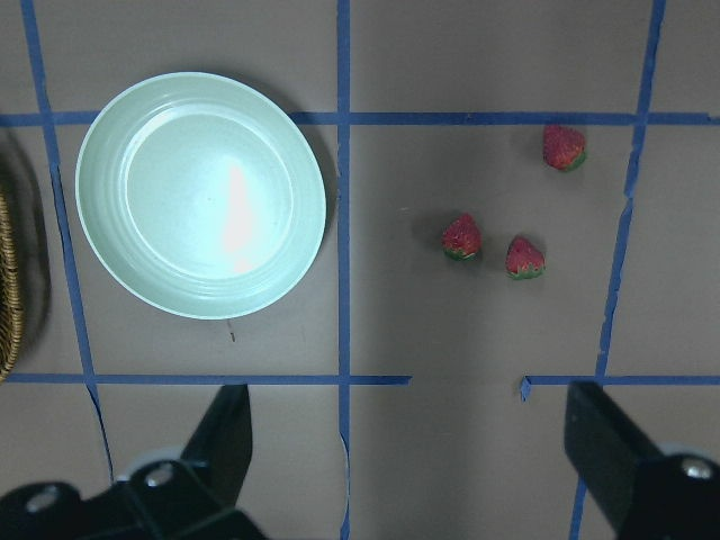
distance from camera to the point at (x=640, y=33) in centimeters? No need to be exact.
About 40 cm from the camera.
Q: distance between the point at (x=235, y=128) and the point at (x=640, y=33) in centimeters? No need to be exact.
Somewhere around 32 cm.
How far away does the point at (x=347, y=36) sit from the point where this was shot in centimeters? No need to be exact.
Approximately 40 cm.
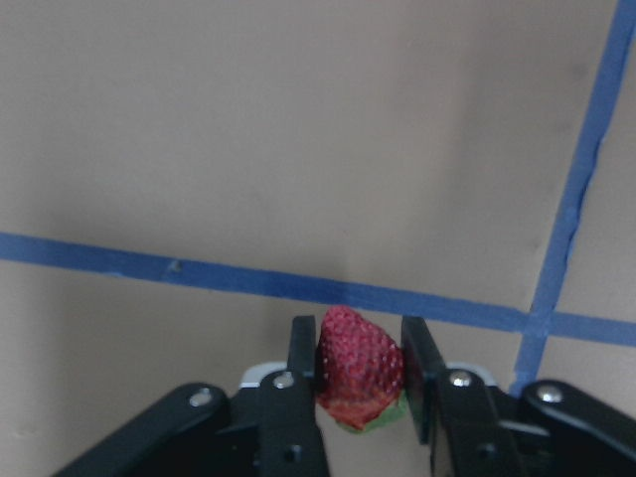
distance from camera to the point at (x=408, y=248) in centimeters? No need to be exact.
About 16 cm from the camera.
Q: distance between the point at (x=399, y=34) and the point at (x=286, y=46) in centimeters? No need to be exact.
Somewhere around 4 cm.
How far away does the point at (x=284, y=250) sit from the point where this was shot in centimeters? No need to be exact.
Approximately 16 cm.
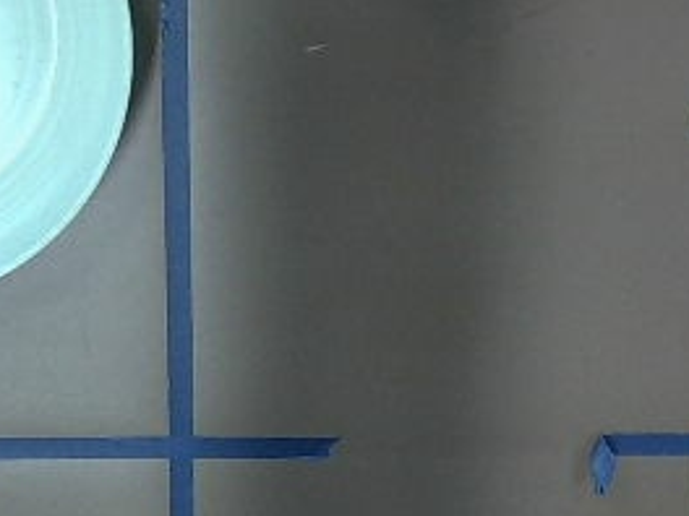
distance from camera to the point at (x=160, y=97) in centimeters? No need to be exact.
About 44 cm from the camera.
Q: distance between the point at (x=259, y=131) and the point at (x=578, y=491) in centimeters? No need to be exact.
Somewhere around 20 cm.
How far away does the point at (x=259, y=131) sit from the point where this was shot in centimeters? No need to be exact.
Approximately 45 cm.
